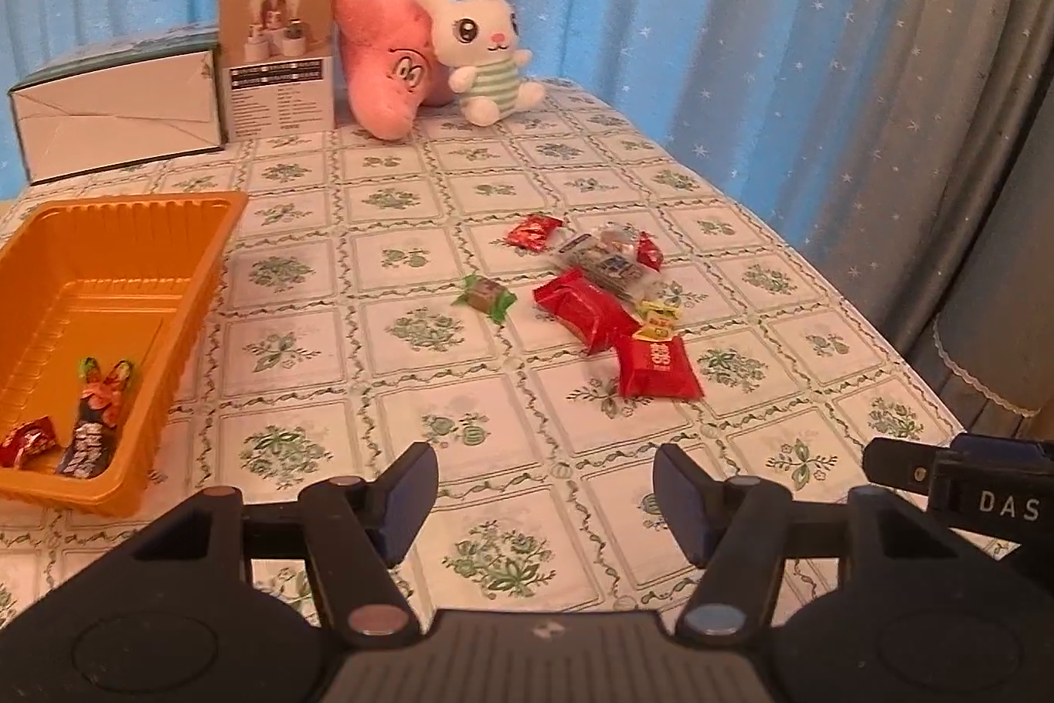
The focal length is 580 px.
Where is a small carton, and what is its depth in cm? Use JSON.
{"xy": [277, 64], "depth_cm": 55.0}
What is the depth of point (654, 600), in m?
0.257
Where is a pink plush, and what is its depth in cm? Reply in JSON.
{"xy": [392, 71], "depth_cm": 60.6}
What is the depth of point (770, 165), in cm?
107.9
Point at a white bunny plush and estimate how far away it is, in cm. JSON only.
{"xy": [474, 29], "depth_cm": 59.6}
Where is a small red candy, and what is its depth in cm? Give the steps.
Location: (582, 305)
Endpoints: (569, 327), (604, 291)
Size in the image = √((604 − 569)² + (327 − 291)²) = 50 px
Actual size ≈ 3.4 cm
Distance from the camera = focal length × actual size ÷ size in the image = 580 × 3.4 ÷ 50 = 39.4 cm
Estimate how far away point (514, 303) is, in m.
0.422
